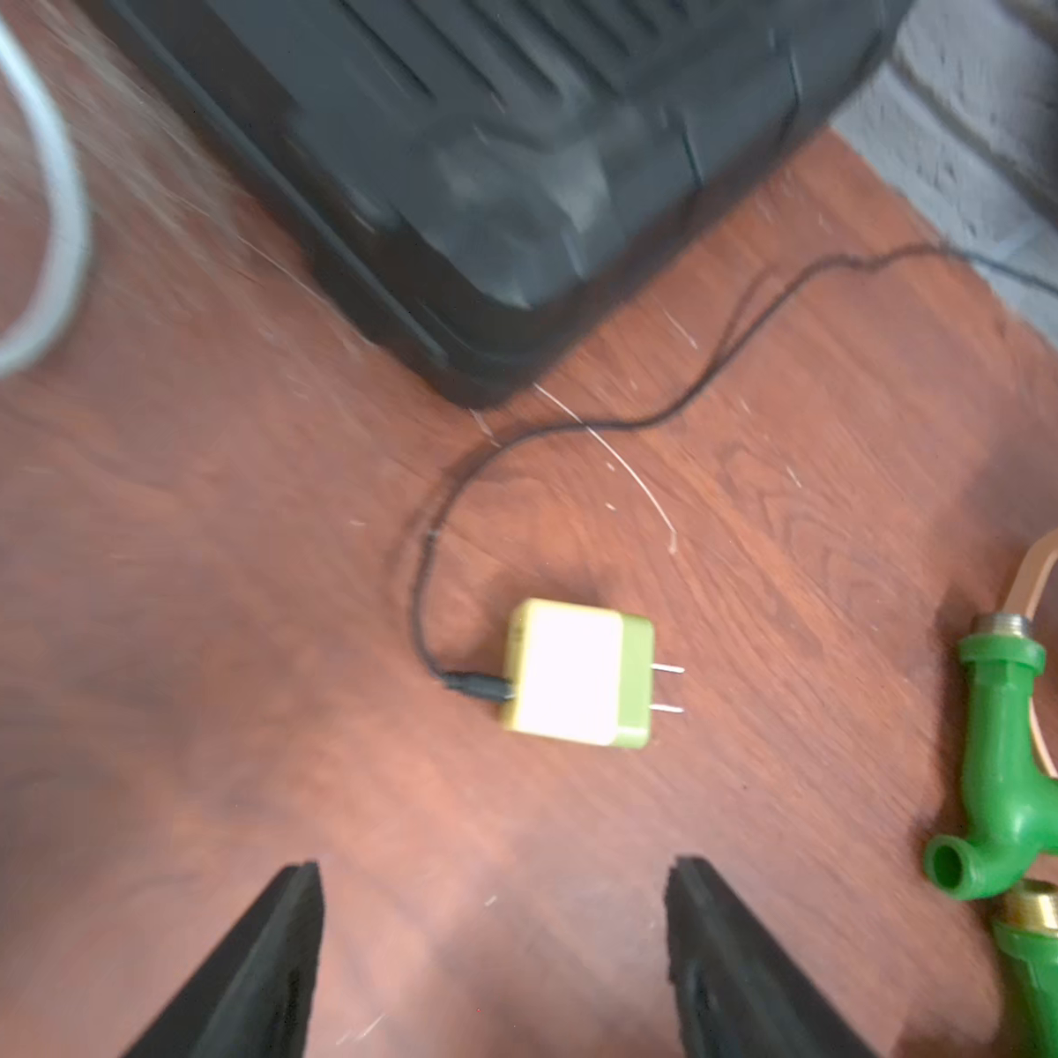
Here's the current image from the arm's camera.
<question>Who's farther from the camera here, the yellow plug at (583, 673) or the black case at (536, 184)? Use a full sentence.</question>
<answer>Comparing how far the yellow plug at (583, 673) and the black case at (536, 184) are from the camera, the farther is the yellow plug.</answer>
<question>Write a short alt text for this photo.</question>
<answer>A gripper's view of a small yellow and green charger with a black cable on a reddish-brown wooden surface.</answer>
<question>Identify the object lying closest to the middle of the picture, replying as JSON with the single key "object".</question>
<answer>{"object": "power adapter"}</answer>
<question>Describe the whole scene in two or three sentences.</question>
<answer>A yellow and green power adapter with two metal prongs lies on a scratched reddish-brown wood-look surface, with a thin black cable running from it toward the upper right. A large black plastic object with ridges sits at the top, and green tap-like fittings are at the right edge. Two dark gripper fingers reach in from the bottom, and part of a white curved tube or cable shows at the left.</answer>
